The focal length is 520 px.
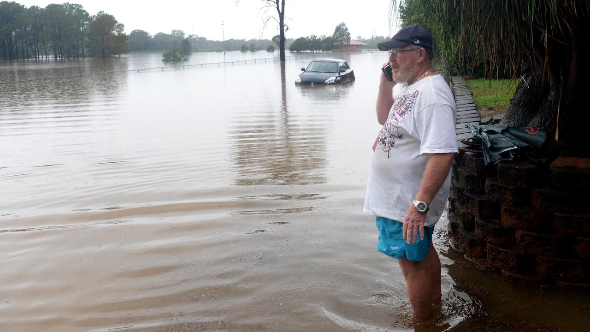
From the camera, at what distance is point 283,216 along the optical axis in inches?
217

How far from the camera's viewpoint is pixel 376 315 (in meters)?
3.48

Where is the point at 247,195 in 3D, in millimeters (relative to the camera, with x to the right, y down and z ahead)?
(-567, 357, 6258)

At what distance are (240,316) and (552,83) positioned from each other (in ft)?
9.68

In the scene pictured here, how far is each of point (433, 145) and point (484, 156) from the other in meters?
1.15

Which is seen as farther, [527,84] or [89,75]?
[89,75]

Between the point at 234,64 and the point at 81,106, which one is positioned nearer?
the point at 81,106

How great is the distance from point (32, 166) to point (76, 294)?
4.94 meters

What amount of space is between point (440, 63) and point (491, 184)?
24518 mm

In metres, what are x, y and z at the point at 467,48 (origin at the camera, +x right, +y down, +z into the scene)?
(1.54, -1.05, 4.67)

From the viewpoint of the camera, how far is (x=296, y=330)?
3307 mm

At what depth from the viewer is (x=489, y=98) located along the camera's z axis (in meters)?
10.4

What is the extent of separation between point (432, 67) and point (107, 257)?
10.4 ft

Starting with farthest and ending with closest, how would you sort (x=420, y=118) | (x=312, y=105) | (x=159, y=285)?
1. (x=312, y=105)
2. (x=159, y=285)
3. (x=420, y=118)

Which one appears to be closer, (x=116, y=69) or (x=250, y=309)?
(x=250, y=309)

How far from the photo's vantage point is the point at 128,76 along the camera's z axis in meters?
31.6

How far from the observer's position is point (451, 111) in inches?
110

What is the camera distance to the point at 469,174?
3980 mm

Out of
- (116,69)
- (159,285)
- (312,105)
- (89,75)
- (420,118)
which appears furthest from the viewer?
(116,69)

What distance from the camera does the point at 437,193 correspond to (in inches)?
115

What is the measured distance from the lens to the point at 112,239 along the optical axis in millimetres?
4961

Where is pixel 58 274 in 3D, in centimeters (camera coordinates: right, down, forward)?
(-192, 88, 423)

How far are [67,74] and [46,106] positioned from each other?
769 inches
